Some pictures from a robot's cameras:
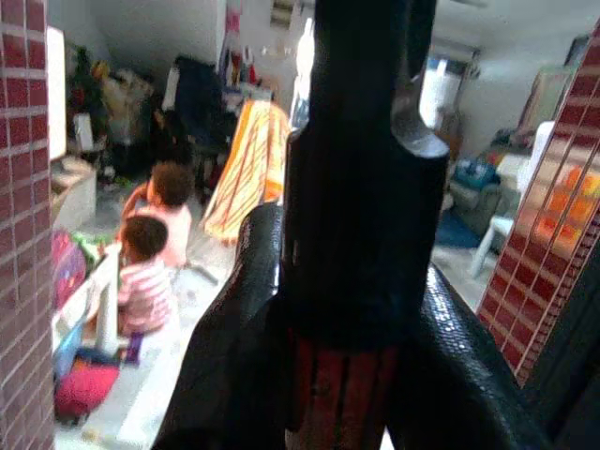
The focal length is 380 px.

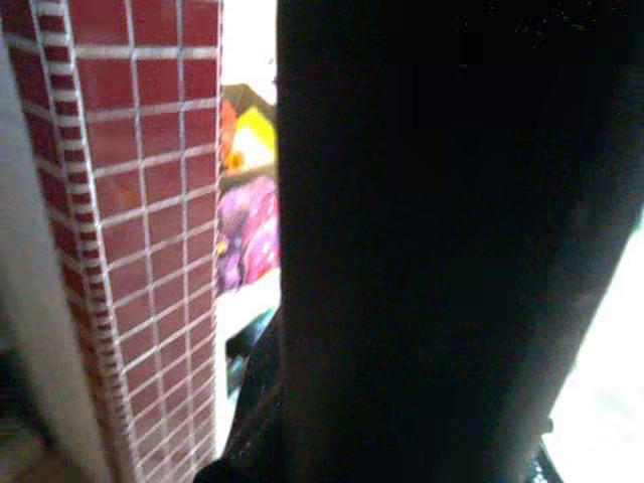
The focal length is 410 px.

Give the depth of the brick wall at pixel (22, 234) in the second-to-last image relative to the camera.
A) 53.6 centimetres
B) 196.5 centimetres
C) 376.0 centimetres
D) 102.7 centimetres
A
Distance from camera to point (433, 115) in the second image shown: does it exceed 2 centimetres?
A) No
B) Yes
B
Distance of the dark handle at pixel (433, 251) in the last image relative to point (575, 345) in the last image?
2.9 centimetres
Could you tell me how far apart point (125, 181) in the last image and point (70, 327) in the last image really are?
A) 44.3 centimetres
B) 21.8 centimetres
B
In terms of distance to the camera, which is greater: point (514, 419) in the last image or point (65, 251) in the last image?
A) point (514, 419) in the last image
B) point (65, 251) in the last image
B
